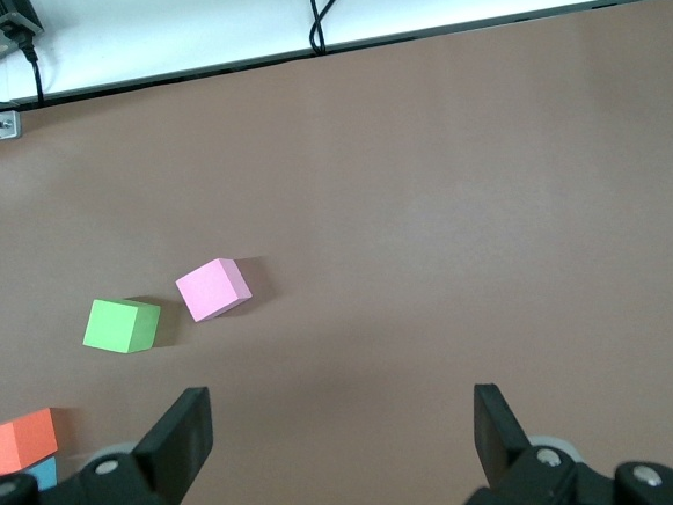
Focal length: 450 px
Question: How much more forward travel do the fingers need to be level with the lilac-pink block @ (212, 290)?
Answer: 398 millimeters

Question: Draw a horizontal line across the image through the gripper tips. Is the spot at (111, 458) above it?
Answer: No

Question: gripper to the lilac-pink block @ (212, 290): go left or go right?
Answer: Left

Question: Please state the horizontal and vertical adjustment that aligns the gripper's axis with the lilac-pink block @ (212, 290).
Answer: 188 millimeters left; 64 millimeters down

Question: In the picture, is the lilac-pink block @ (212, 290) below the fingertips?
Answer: No

